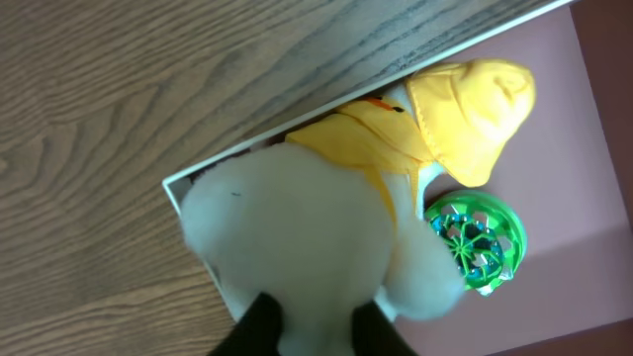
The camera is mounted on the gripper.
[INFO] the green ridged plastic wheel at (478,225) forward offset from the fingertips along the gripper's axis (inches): 2.6
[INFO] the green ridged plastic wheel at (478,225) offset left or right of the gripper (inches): right: 3.3
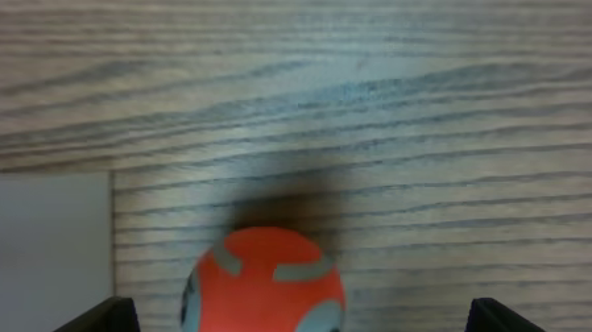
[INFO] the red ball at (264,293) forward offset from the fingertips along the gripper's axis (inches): 1.2
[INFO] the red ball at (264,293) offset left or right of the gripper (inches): left: 0.4
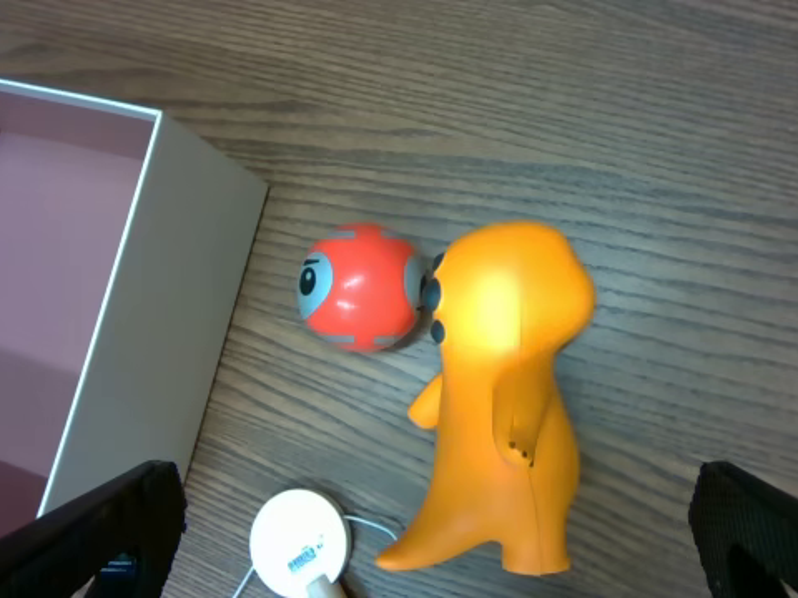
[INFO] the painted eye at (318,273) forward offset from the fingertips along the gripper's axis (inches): 5.5
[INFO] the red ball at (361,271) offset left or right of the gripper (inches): left: 1.1
